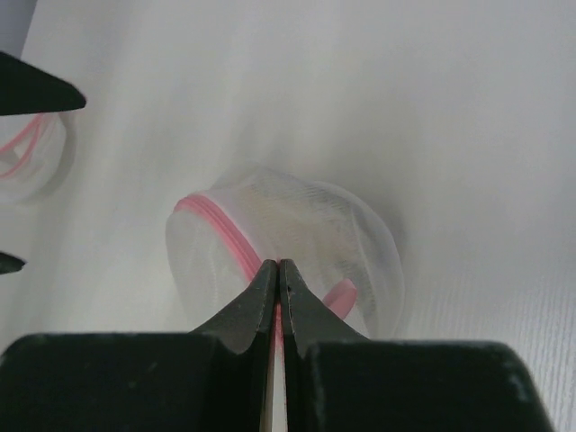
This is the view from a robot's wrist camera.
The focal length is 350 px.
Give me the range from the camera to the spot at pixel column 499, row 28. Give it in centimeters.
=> 28.4 cm
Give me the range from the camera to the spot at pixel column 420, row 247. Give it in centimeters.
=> 27.7 cm
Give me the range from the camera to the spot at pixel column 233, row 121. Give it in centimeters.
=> 38.6 cm
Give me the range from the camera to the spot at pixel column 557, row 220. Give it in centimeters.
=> 24.1 cm
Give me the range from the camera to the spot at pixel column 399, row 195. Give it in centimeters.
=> 29.2 cm
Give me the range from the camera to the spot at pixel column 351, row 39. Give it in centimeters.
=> 34.2 cm
